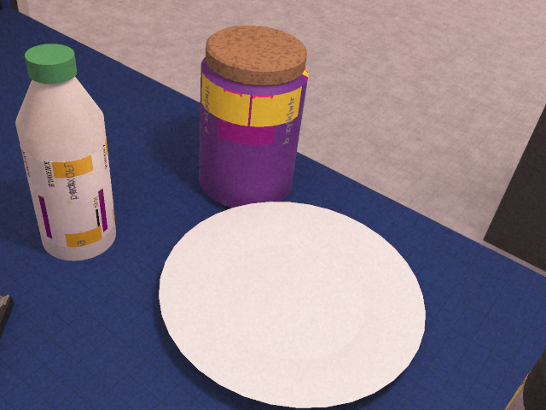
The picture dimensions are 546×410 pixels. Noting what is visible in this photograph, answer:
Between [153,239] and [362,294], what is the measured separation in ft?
0.571

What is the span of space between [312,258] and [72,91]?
22.1 cm

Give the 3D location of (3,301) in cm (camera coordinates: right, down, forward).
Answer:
(-18.6, 6.7, 39.2)

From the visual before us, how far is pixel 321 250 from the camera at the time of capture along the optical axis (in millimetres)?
470

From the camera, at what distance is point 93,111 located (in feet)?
1.266

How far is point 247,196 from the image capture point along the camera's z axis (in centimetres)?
49.0

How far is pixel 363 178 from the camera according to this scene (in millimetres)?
1877

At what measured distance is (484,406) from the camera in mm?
379

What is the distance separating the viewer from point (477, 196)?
1866mm

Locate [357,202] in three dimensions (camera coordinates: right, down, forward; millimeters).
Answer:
(79, -3, 532)

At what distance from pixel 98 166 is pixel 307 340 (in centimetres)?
19.2

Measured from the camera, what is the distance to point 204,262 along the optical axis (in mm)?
439

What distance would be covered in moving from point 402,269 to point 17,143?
38.0 centimetres

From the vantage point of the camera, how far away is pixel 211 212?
0.500 m

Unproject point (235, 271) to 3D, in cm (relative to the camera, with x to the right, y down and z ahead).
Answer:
(-3.0, 5.2, 44.4)

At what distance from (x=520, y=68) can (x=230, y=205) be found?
2.555 meters

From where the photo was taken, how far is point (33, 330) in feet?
1.276
